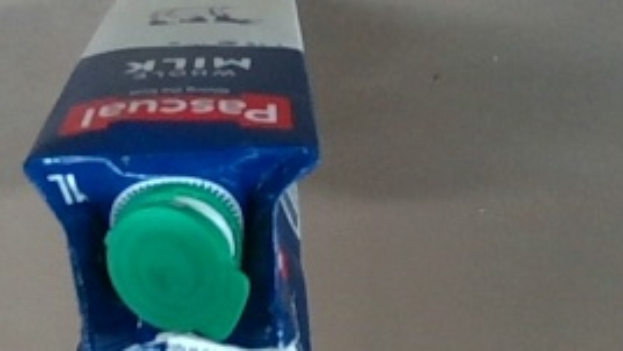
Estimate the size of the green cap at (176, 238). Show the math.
Physical span: about 3.4 cm
Edges: (176, 180), (176, 331)
Span in pixels = 331 - 180 = 151 px
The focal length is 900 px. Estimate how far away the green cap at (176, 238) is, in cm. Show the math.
Distance = focal length * physical span / span in pixels = 900 * 3.4 / 151 = 20.3 cm
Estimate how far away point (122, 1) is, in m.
0.36
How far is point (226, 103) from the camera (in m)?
0.23
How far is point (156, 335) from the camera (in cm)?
21.2
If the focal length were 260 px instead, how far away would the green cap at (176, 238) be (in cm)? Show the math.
Distance = focal length * physical span / span in pixels = 260 * 3.4 / 151 = 5.9 cm
